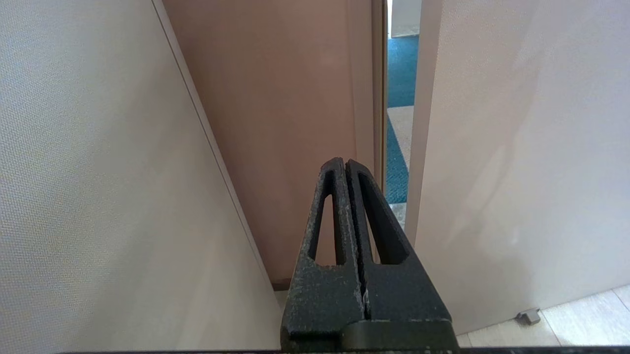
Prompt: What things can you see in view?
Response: Gripper fingers, door-like panels, tiled floor, teal flooring, small grey fitting

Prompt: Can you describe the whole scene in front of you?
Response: My black gripper points towards a narrow gap beside a brownish-pink panel that looks like a door, with pale panels to the left and right. Through the gap I can see a floor with teal and light grey areas. At the lower right, a small grey fitting sits by the bottom of the right panel, on a pale tiled floor.

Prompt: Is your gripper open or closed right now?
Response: Closed

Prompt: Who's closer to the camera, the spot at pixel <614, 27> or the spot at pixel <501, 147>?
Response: the spot at pixel <614, 27>

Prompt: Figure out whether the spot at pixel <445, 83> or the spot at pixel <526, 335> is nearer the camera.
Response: The spot at pixel <445, 83>.

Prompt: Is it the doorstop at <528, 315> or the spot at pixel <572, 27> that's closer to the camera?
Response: The spot at pixel <572, 27> is the nearer one.

